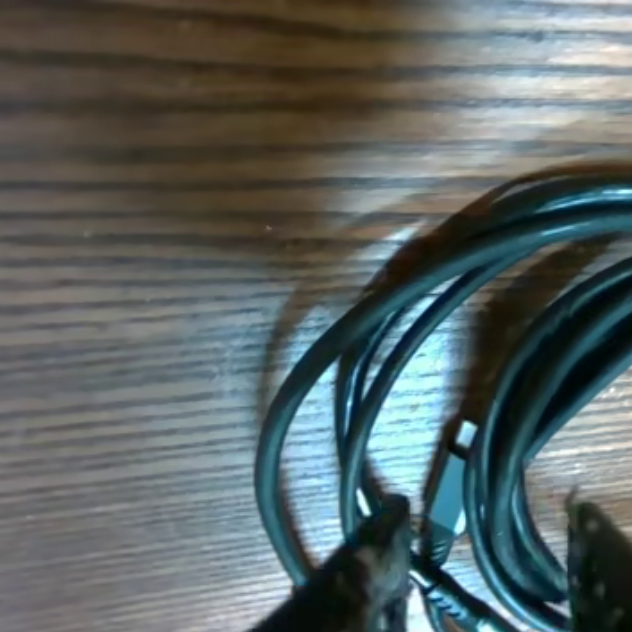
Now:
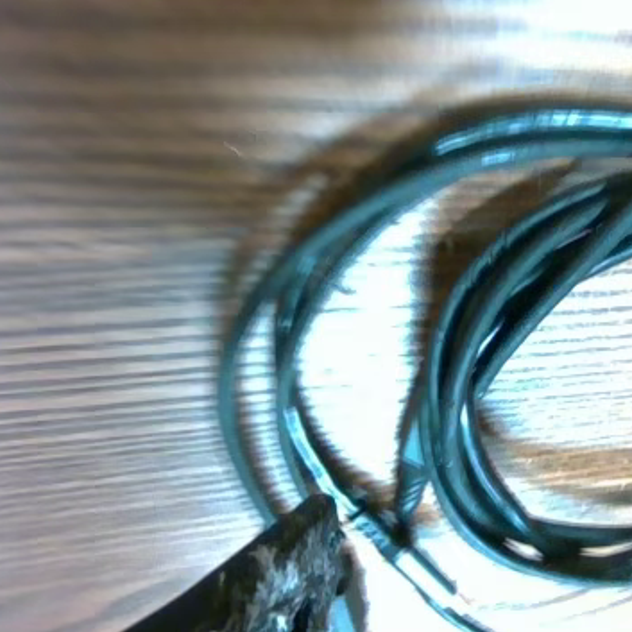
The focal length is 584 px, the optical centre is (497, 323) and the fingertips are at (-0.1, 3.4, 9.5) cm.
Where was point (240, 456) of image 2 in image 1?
[276, 520]
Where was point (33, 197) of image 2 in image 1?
[59, 281]
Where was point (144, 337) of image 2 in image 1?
[171, 411]
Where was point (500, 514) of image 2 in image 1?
[541, 575]
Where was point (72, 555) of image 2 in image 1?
[87, 623]
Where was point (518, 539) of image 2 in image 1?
[556, 602]
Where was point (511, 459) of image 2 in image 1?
[540, 515]
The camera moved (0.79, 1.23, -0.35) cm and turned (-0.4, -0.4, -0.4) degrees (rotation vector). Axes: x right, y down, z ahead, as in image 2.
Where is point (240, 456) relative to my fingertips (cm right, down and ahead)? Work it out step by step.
Match in image 1: (276, 520)
Lens distortion: small
Without the rotation = (276, 520) rotated by (0.4, 0.4, 0.4) degrees = (280, 513)
Parallax in y = 513 − 456 = 57 px
Pixels from centre = 513 − 323 = 190 px
Depth = (focal length × move down − pixels from centre × move ahead) / parallax = (584 × 1.23 − 190 × (-0.35)) / 57 = (718.32 − (-66.5)) / 57 = 784.82 / 57 = 13.8 cm
Right of the camera = (x − centre x) × depth / focal length = (240 − 497) × 13.8 / 584 = -6.1 cm
Down from the camera = (y − centre y) × depth / focal length = (456 − 323) × 13.8 / 584 = 3.1 cm
Offset = (right, down, depth) − fingertips = (-6.1, 3.1, 13.8) − (-0.1, 3.4, 9.5) = (-6.0, -0.3, 4.3) cm
Between the fingers? no
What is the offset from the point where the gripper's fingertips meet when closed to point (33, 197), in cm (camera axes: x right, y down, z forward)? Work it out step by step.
Match in image 1: (59, 281)
Lens distortion: small
Without the rotation = (59, 281) rotated by (0.4, 0.4, 0.4) degrees = (65, 274)
Parallax in y = 274 − 197 = 77 px
Pixels from centre = 274 − 323 = -49 px
Depth = (focal length × move down − pixels from centre × move ahead) / parallax = (584 × 1.23 − (-49) × (-0.35)) / 77 = (718.32 − 17.15) / 77 = 701.17 / 77 = 9.1 cm
Right of the camera ≈ -7.4 cm
Down from the camera ≈ -2.0 cm
Offset = (right, down, depth) − fingertips = (-7.4, -2.0, 9.1) − (-0.1, 3.4, 9.5) = (-7.3, -5.4, -0.4) cm
Between the fingers? no
